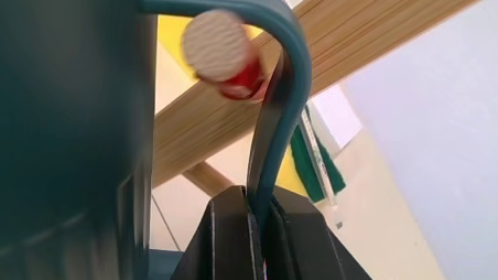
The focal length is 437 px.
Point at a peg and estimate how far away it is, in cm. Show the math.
Location: (216, 47)
Opposite edges: (194, 74), (255, 44)
Size in pixels = √((255 - 194)² + (74 - 44)²) = 68 px
Physical size ≈ 1.1 cm
Depth = focal length × physical size / size in pixels = 437 × 1.1 / 68 = 7.1 cm
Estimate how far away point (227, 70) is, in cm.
7.2
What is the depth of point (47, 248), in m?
0.075
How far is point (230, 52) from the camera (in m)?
0.070
